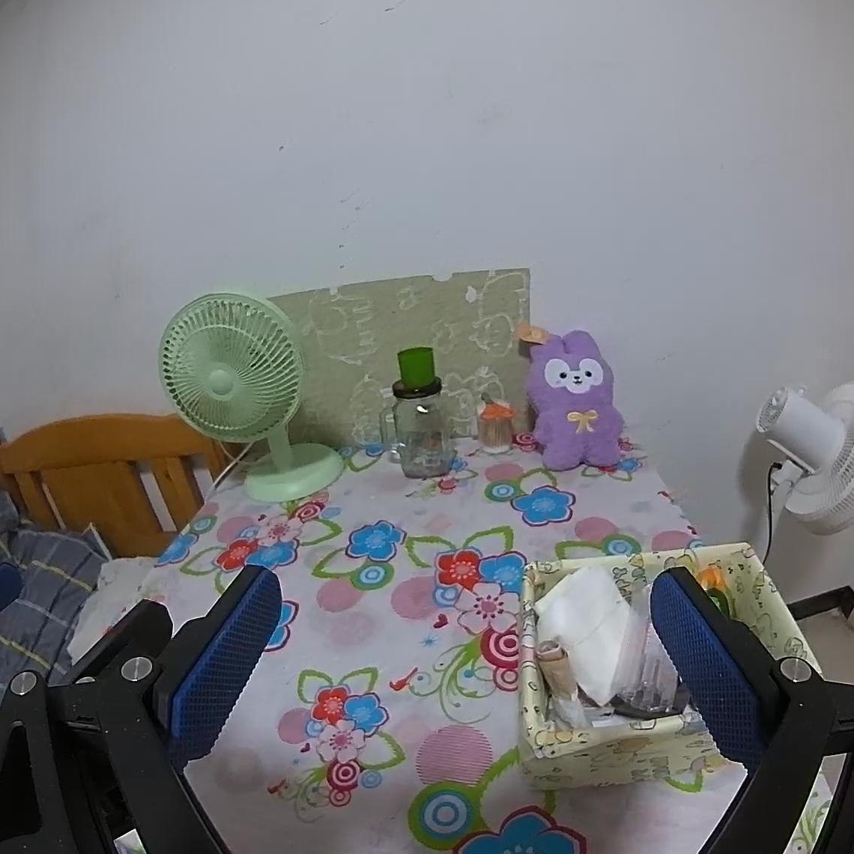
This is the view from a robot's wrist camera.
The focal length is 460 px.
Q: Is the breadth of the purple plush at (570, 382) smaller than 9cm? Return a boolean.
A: false
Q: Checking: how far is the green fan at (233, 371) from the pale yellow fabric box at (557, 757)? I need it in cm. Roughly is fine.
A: 54cm
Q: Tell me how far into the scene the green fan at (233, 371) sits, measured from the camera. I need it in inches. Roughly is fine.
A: 21in
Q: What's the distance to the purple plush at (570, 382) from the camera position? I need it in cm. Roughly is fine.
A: 67cm
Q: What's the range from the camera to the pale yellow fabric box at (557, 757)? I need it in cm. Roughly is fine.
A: 21cm
